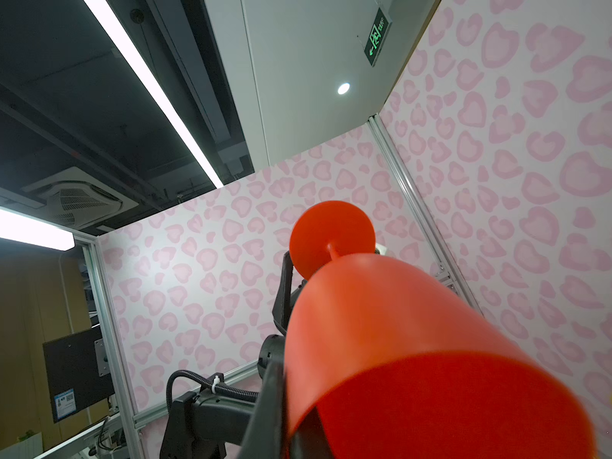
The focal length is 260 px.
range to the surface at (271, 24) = 165 cm
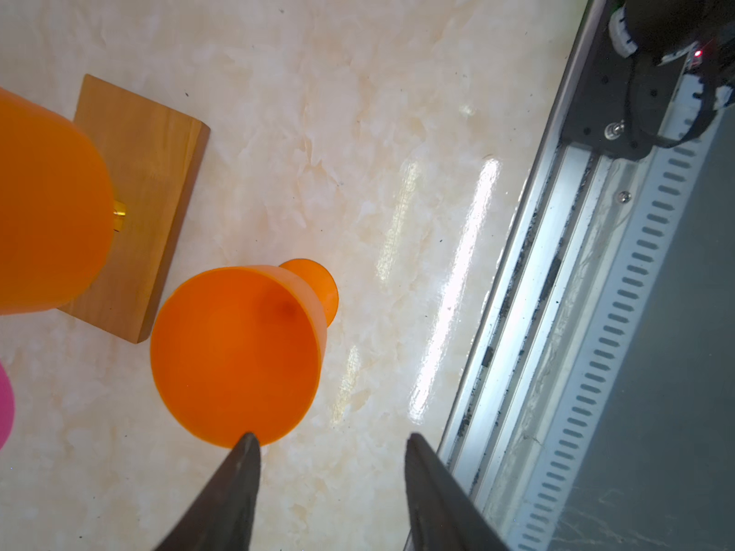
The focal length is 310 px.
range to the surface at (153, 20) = 27 cm
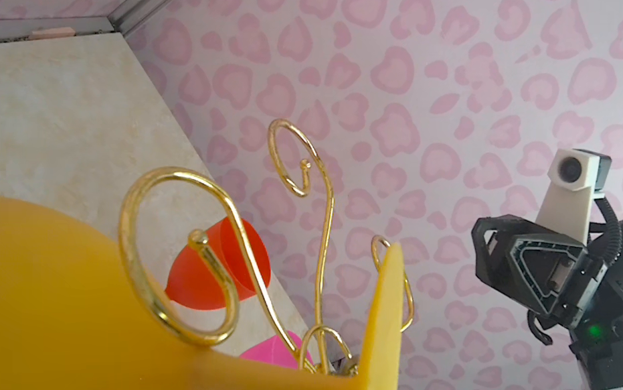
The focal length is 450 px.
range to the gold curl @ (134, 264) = 14 cm
